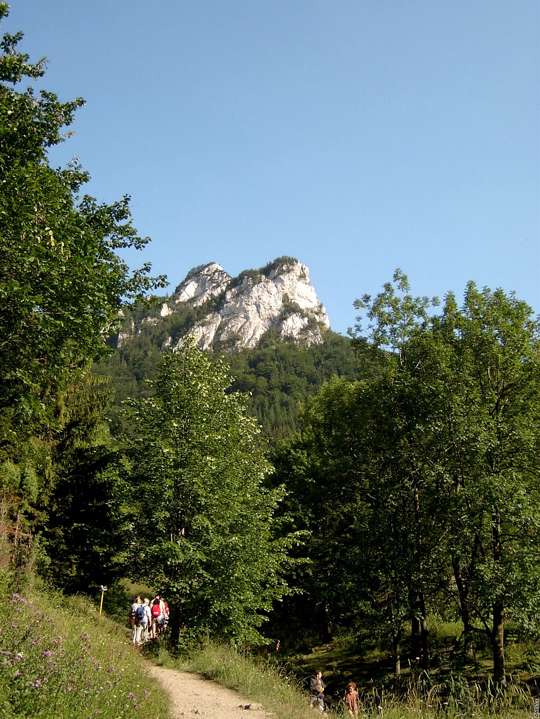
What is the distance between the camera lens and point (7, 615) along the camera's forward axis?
686 centimetres

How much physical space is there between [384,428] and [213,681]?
29.3 ft

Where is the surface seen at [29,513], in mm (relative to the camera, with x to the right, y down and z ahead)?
(-8975, 5762, 19109)

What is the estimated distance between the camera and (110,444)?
73.0ft

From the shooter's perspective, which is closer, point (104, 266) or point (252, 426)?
point (104, 266)

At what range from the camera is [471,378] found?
47.8ft

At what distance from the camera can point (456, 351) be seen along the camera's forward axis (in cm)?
1638

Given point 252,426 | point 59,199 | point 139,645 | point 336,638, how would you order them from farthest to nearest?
point 336,638
point 252,426
point 139,645
point 59,199

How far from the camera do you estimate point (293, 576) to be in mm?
22672

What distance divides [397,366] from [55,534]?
47.2ft

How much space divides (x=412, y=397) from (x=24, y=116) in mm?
12573

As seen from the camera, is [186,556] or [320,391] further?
[320,391]

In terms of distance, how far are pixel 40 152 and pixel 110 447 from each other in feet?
45.7

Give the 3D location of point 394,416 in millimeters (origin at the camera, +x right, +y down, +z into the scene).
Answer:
(3953, 1828, 16297)

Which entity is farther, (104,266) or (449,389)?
(449,389)

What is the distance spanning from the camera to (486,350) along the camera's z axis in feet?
51.2

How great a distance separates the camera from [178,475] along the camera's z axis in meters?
15.7

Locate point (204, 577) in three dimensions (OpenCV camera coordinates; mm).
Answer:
(-1918, 6393, 14992)

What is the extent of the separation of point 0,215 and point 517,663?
18.1m

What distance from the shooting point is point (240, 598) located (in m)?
14.9

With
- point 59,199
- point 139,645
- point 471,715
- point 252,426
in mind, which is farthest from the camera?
point 252,426

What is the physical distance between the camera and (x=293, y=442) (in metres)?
30.8

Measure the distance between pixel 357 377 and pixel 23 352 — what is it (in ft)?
53.5
